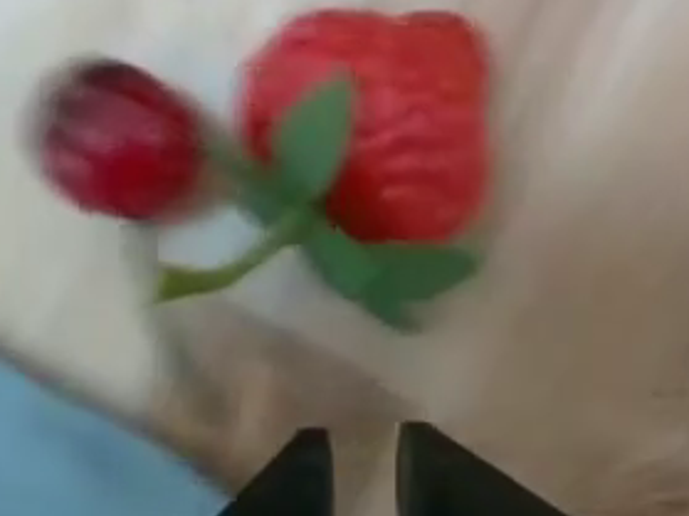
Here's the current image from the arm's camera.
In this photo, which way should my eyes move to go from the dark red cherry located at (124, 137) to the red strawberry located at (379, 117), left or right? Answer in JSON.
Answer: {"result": "right"}
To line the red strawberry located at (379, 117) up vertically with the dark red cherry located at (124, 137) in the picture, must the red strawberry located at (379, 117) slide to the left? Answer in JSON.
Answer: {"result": "yes"}
